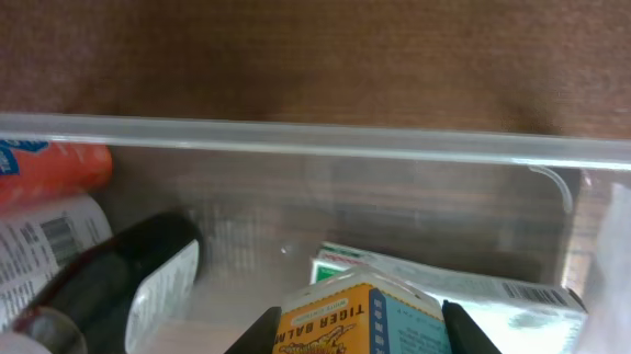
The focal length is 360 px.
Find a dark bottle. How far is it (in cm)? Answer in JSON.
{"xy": [99, 310], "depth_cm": 12.4}
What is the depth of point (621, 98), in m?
0.164
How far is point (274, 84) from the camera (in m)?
0.177
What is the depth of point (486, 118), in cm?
17.2
